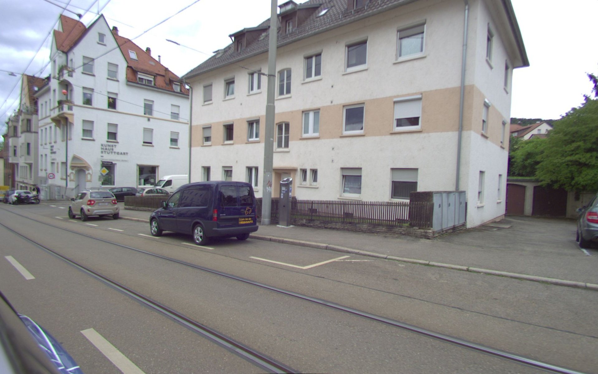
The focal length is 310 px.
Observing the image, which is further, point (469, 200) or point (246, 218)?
point (469, 200)

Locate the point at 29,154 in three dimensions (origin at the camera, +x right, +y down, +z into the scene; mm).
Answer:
(-37554, -4398, 44096)

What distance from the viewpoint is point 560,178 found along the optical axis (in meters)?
19.1

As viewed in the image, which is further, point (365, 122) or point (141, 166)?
point (141, 166)

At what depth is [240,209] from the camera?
28.4 ft

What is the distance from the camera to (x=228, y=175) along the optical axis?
2131 cm

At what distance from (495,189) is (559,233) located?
364 centimetres

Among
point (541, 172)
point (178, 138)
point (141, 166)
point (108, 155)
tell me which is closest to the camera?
point (541, 172)

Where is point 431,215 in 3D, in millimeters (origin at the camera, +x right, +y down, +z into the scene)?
(3726, 782, 8471)

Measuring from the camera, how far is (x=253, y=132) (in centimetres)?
1914

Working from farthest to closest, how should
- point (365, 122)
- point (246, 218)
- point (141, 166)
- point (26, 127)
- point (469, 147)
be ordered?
point (26, 127) → point (141, 166) → point (365, 122) → point (469, 147) → point (246, 218)

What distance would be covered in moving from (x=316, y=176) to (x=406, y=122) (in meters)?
5.13

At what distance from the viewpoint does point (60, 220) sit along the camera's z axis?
1758 centimetres

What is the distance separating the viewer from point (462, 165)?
11.4 meters

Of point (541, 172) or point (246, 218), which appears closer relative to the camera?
point (246, 218)

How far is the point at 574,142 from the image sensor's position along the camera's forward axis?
18771mm

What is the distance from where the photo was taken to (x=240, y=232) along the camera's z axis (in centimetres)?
856

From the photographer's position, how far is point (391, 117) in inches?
521

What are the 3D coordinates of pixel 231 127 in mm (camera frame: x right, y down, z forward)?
(-4542, -4106, 22370)

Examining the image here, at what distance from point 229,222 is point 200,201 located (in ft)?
3.24

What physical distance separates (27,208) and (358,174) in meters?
29.6

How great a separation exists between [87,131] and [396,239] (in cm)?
3377

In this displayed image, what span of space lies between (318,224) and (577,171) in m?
17.8
